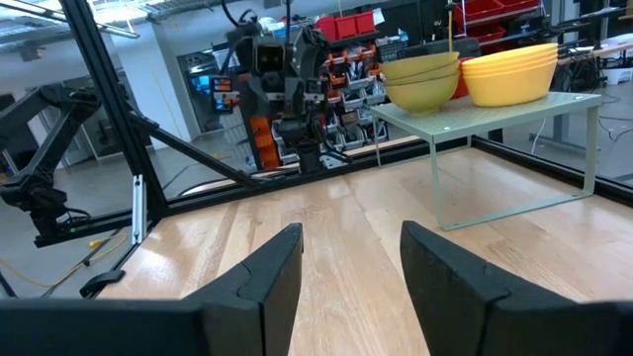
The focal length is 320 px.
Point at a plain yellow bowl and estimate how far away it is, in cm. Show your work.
Position in the image: (420, 97)
Edges: (392, 101), (454, 90)
Apparent size = √((454 − 392)² + (101 − 90)²) = 63 px
Physical size ≈ 9.3 cm
Distance = focal length × physical size / apparent size = 320 × 9.3 / 63 = 47.2 cm
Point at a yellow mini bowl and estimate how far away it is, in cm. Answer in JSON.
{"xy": [519, 54], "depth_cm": 38.5}
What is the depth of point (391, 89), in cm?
49.5
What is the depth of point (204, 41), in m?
4.731
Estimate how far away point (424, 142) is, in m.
0.761
